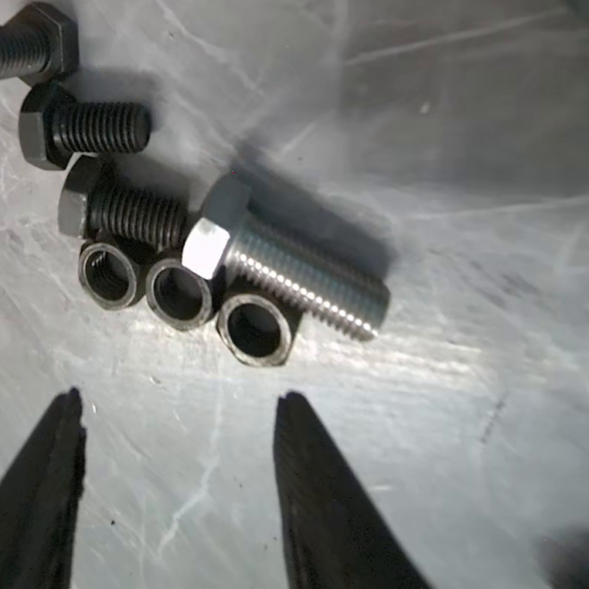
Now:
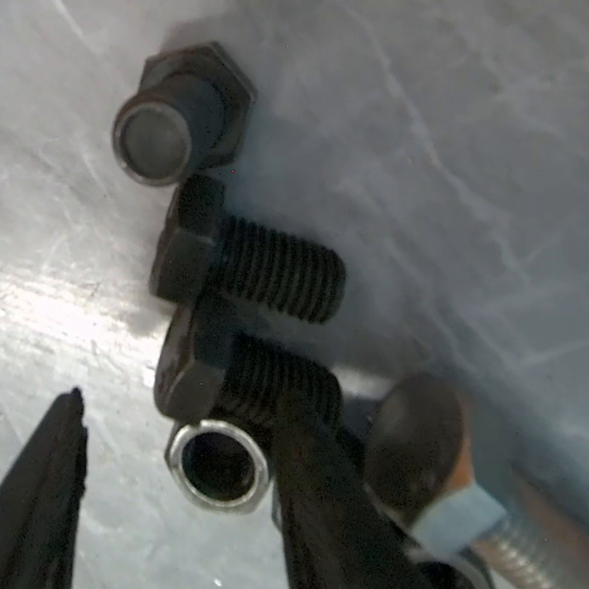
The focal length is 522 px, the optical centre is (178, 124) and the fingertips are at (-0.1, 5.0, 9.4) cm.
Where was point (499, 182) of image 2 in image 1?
[225, 32]
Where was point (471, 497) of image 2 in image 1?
[203, 228]
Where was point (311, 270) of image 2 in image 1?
[119, 118]
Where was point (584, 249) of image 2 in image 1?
[289, 60]
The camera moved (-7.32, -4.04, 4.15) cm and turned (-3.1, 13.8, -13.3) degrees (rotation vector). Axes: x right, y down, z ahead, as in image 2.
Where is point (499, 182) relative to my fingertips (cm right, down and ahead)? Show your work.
Match in image 1: (225, 32)
Lens distortion: small
Corrected for the turn = (225, 32) rotated by (3.1, -13.8, 13.3) degrees = (123, 1)
Parallax in x = 123 − 499 = -376 px
Pixels from centre = 123 − 178 = -55 px
Depth = (focal length × move right − pixels from centre × move ahead) ÷ parallax = (522 × (-7.32) − (-55) × 4.15) ÷ (-376) = (-3821.04 − (-228.25)) ÷ (-376) = -3592.79 ÷ (-376) = 9.6 cm
Right of the camera = (x − centre x) × depth ÷ focal length = (499 − 178) × 9.6 ÷ 522 = 5.9 cm
Down from the camera = (y − centre y) × depth ÷ focal length = (182 − 124) × 9.6 ÷ 522 = 1.1 cm
Offset = (right, down, depth) − fingertips = (5.9, 1.1, 9.6) − (-0.1, 5.0, 9.4) = (6.0, -3.9, 0.2) cm
Would the fingertips close on that exact spot? no
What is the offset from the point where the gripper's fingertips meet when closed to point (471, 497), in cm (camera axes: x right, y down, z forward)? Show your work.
Match in image 1: (203, 228)
Lens distortion: small
Corrected for the turn = (203, 228) rotated by (3.1, -13.8, 13.3) degrees = (56, 189)
Parallax in x = 56 − 471 = -415 px
Pixels from centre = 56 − 178 = -122 px
Depth = (focal length × move right − pixels from centre × move ahead) ÷ parallax = (522 × (-7.32) − (-122) × 4.15) ÷ (-415) = (-3821.04 − (-506.3)) ÷ (-415) = -3314.74 ÷ (-415) = 8.0 cm
Right of the camera ≈ 4.5 cm
Down from the camera ≈ 5.4 cm
Offset = (right, down, depth) − fingertips = (4.5, 5.4, 8.0) − (-0.1, 5.0, 9.4) = (4.6, 0.4, -1.4) cm
Would the fingertips close on that exact spot? maybe
